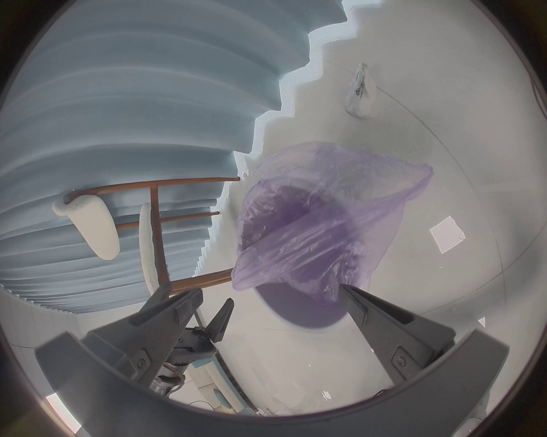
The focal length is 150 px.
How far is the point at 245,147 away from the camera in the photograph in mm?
547

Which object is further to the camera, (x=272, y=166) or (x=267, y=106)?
(x=267, y=106)

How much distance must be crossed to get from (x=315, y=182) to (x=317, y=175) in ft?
0.03

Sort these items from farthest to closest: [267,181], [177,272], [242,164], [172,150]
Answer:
[177,272] > [242,164] > [172,150] > [267,181]

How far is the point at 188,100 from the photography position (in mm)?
342

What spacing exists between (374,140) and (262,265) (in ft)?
1.17

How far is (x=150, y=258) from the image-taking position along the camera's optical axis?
32.4 cm

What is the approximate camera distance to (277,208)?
0.22 meters

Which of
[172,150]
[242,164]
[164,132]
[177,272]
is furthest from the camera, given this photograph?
[177,272]

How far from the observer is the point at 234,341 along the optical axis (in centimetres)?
126.5

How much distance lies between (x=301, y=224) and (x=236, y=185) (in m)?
0.65

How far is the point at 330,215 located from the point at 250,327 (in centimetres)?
108.6

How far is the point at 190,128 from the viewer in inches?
15.35

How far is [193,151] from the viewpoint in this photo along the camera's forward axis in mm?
542

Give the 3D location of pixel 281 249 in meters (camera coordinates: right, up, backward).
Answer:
(0.009, -0.033, -0.154)

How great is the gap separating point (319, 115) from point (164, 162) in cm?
56.1

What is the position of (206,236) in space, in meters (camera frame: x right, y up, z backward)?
(-0.489, -0.133, -1.028)

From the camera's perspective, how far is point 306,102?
37.9cm

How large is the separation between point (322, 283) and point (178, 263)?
4.969 feet

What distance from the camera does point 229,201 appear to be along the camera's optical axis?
81.7cm

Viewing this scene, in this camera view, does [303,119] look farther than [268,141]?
No

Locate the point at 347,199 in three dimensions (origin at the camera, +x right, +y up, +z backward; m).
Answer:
(0.071, 0.019, -0.131)

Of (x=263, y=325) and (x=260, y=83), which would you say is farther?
(x=263, y=325)
